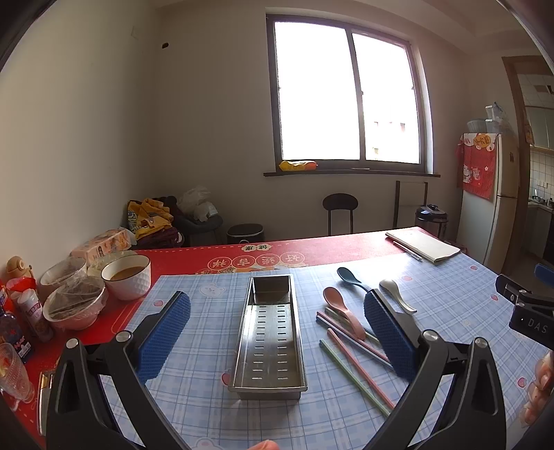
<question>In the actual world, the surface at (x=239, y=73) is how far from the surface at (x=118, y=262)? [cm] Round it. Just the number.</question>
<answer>137</answer>
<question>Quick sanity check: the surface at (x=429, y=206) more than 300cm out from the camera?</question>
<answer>no</answer>
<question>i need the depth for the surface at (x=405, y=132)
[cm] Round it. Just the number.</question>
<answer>151</answer>
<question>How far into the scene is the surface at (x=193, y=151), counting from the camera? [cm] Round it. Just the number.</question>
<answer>129</answer>
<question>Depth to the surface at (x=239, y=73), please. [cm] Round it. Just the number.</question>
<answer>117</answer>
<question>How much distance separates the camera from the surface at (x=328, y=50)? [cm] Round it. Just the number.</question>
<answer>123</answer>
